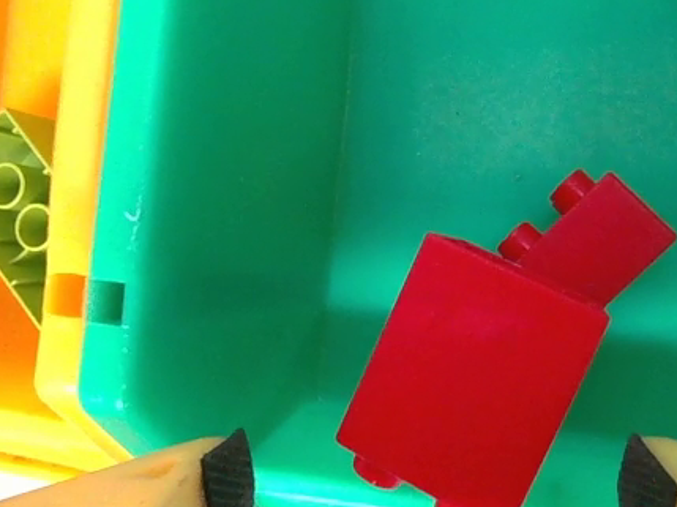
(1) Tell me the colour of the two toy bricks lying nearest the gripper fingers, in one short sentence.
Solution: The two bricks are red.
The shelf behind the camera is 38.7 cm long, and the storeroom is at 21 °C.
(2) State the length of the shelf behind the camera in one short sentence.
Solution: The shelf is 38.7 cm long.
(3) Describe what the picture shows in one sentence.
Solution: Two red toy bricks lie close together in a green bin, with part of a yellow-orange bin holding a yellowish-green brick on the left and gripper fingertips at the bottom edge.
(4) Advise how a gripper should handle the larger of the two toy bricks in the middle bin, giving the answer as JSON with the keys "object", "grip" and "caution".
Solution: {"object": "larger toy brick", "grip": "close the fingers on two opposite flat sides", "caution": "avoid knocking the smaller brick beside it or hitting the bin wall"}
(5) Check whether the red brick seen at (477, 378) measures more than 1.7 cm from side to side.
Solution: yes
